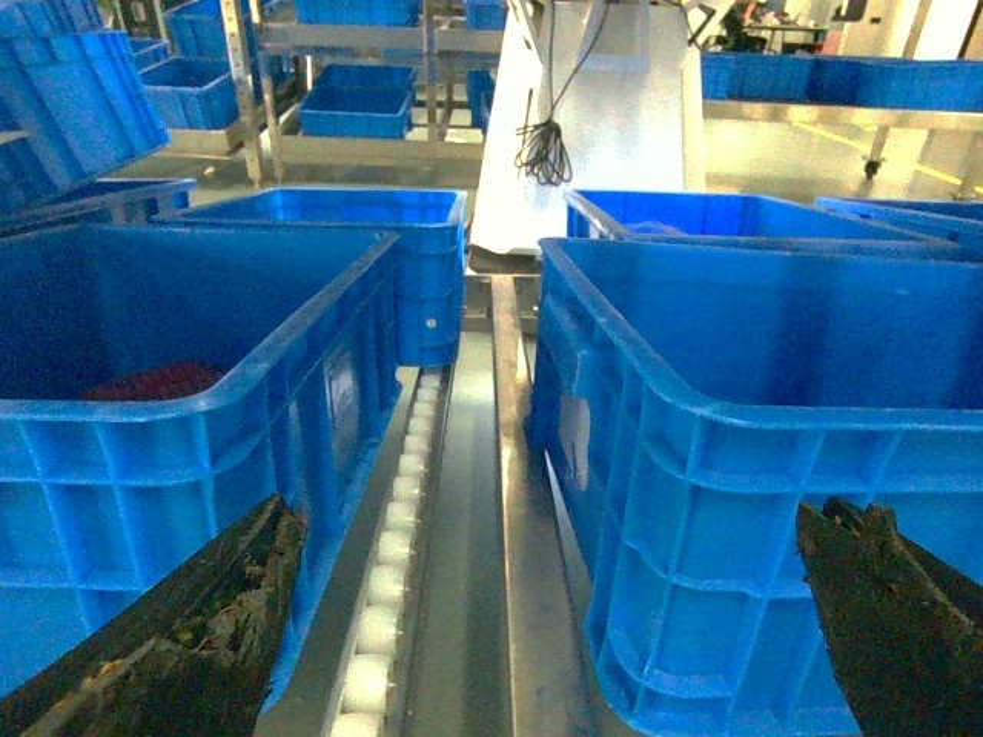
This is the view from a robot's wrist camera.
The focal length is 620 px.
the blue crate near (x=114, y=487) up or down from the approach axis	down
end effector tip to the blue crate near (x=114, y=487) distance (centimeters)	19
